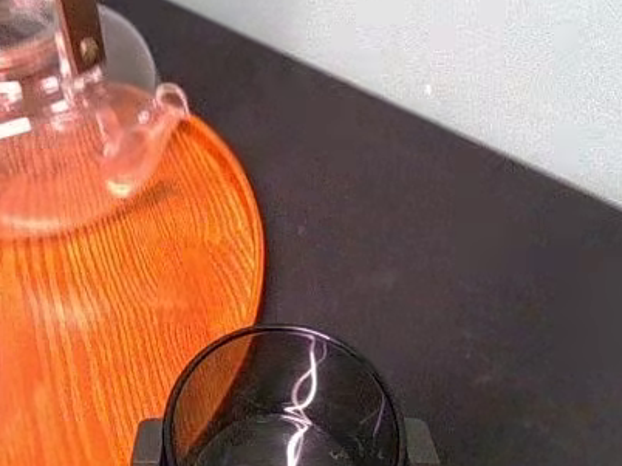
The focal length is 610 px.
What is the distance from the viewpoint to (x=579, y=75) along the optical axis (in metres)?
0.335

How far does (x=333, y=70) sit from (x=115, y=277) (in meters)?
0.232

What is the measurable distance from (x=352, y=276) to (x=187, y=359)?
0.092 metres

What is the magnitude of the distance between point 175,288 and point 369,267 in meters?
0.097

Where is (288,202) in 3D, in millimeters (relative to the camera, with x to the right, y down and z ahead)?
(-13, -17, 341)

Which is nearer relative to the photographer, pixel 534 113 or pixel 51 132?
pixel 51 132

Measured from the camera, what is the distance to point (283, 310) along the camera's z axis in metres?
0.287

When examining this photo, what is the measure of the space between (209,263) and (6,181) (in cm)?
10.2

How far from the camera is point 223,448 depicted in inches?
7.84

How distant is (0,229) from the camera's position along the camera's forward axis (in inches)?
11.24

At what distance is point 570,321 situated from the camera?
29.4 cm

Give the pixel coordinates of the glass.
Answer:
(285, 411)

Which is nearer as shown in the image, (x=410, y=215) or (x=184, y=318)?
(x=184, y=318)

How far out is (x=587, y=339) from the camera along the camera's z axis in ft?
0.941

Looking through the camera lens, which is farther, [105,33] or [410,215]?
[410,215]

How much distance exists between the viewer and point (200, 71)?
0.434 metres

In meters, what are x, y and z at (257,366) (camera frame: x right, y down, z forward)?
(-0.017, 0.043, 0.194)

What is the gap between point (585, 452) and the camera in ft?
0.810
